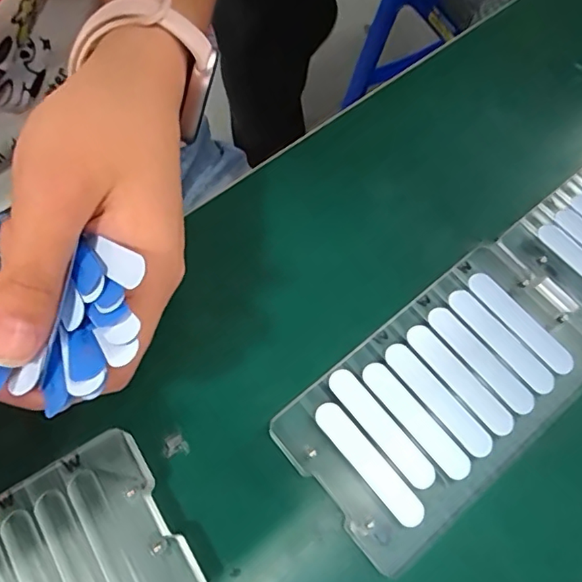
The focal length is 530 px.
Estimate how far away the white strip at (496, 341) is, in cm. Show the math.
Edge pixels: (452, 292), (551, 390)
Actual size ≈ 5.4 cm
Size in the image = √((551 − 452)² + (390 − 292)²) = 139 px
Depth = focal length × actual size / size in the image = 530 × 5.4 / 139 = 20.6 cm
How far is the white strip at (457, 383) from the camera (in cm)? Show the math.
Edge pixels: (411, 328), (510, 432)
Actual size ≈ 5.5 cm
Size in the image = √((510 − 411)² + (432 − 328)²) = 144 px
Depth = focal length × actual size / size in the image = 530 × 5.5 / 144 = 20.2 cm
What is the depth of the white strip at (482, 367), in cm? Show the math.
Edge pixels: (431, 310), (531, 410)
Actual size ≈ 5.5 cm
Size in the image = √((531 − 431)² + (410 − 310)²) = 141 px
Depth = focal length × actual size / size in the image = 530 × 5.5 / 141 = 20.7 cm
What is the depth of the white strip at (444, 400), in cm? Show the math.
Edge pixels: (389, 347), (488, 454)
Actual size ≈ 5.4 cm
Size in the image = √((488 − 389)² + (454 − 347)²) = 146 px
Depth = focal length × actual size / size in the image = 530 × 5.4 / 146 = 19.6 cm
